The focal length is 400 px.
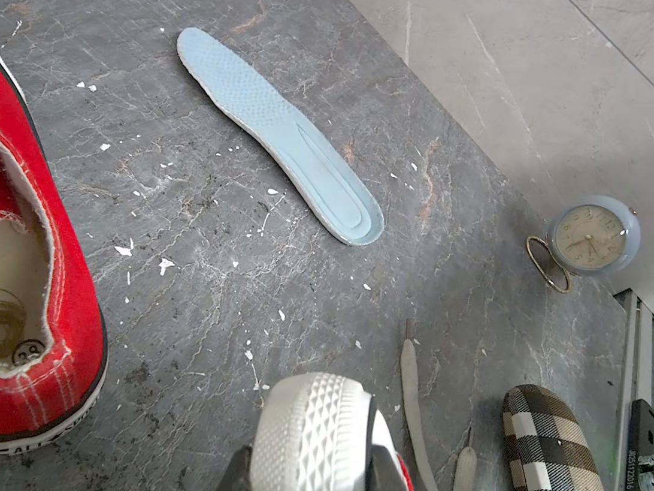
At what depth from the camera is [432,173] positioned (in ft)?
1.573

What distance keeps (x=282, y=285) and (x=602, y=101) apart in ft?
1.728

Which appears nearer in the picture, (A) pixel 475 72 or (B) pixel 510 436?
(B) pixel 510 436

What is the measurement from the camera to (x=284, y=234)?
306mm

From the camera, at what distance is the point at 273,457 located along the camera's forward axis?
8.1cm

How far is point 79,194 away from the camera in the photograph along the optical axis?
0.235 m

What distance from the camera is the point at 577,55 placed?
0.553 metres

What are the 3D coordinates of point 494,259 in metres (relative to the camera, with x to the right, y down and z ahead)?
(0.183, 0.015, 0.451)

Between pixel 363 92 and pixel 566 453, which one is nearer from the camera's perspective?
pixel 566 453

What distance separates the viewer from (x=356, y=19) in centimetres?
60.2

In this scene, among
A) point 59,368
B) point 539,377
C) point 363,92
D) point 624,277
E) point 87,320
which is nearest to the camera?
point 59,368

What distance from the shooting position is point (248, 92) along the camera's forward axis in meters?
0.365

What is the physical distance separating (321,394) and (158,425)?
14.4cm

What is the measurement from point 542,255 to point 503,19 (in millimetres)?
319

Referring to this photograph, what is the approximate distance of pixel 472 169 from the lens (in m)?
0.544

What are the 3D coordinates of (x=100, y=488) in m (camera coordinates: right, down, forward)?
(-0.099, 0.100, 0.171)

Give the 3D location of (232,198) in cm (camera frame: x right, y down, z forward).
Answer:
(-7.1, -3.3, 29.7)

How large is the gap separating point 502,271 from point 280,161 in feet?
0.898

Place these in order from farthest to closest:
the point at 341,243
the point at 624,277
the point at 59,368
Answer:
the point at 624,277 → the point at 341,243 → the point at 59,368

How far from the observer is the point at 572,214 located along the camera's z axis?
0.478 m

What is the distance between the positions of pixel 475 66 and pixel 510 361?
439 millimetres

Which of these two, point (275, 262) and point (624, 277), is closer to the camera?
point (275, 262)

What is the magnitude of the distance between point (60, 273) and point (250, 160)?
0.197 meters
